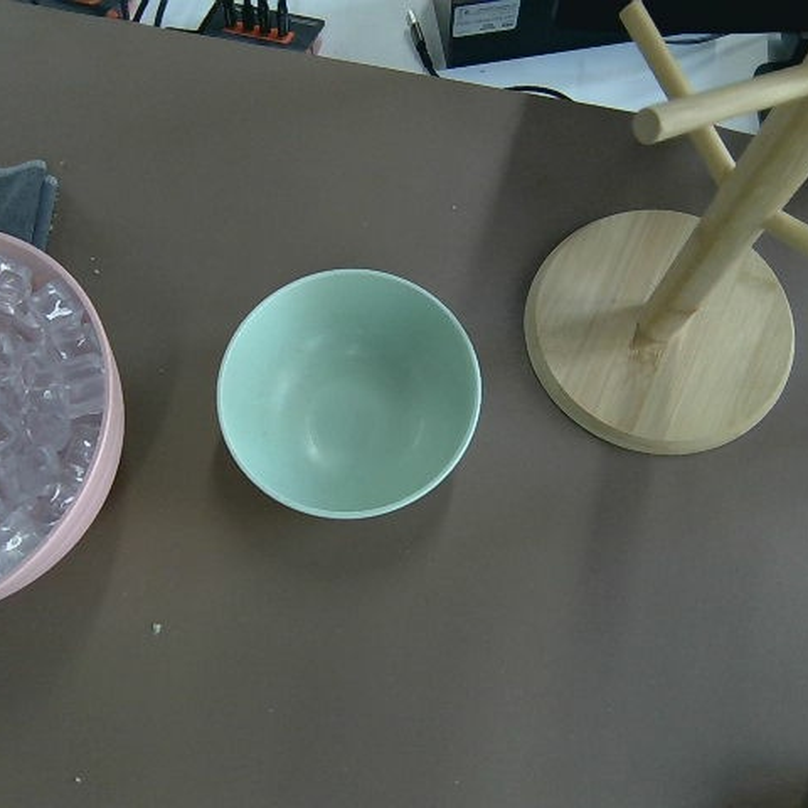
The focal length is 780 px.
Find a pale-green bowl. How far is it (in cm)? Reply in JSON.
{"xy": [349, 386], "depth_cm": 44.4}
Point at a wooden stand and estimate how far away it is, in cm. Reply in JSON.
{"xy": [659, 320], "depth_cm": 41.8}
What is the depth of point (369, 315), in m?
0.429
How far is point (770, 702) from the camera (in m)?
0.389
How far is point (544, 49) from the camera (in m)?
0.636
